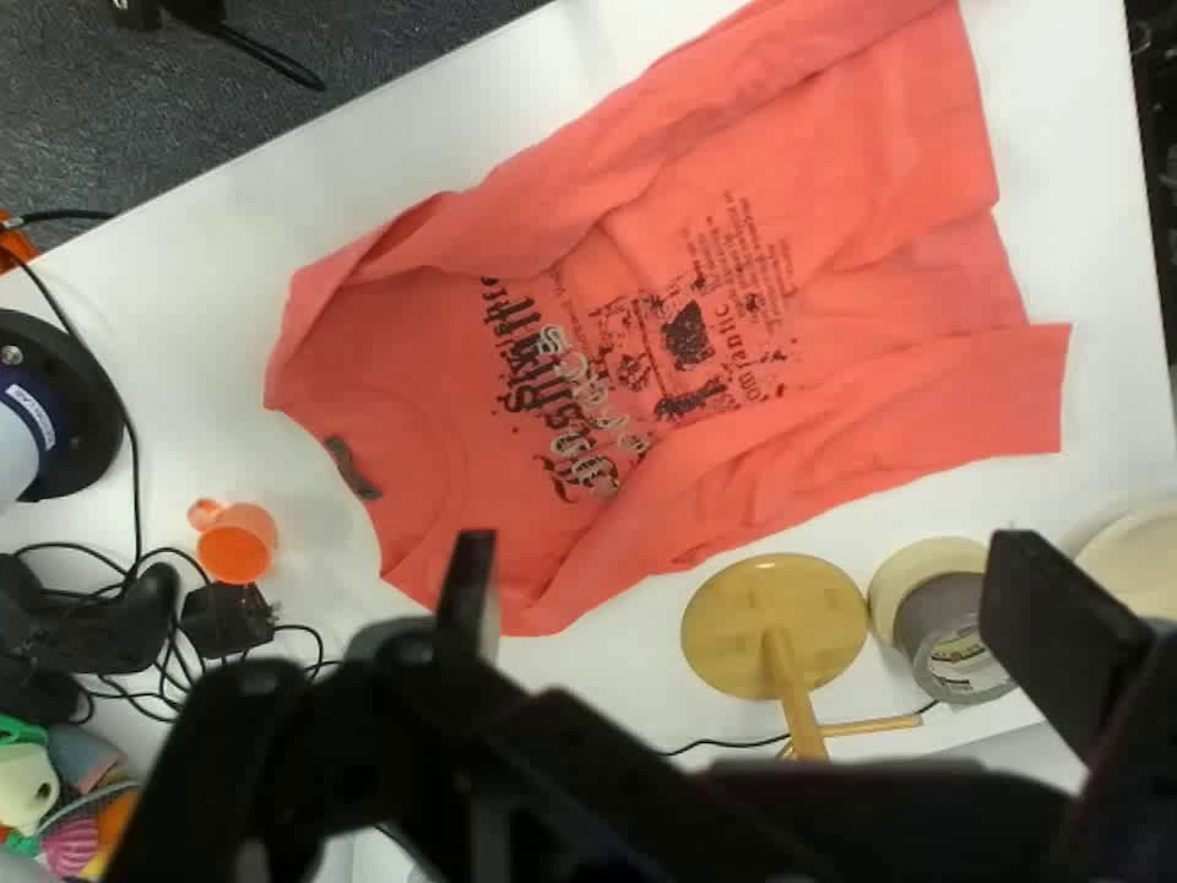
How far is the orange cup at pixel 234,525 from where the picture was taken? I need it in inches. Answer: 28.1in.
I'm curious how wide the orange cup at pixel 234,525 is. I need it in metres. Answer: 0.059m.
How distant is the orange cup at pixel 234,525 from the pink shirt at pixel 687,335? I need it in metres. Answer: 0.384m.
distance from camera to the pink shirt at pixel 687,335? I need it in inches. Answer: 26.3in.
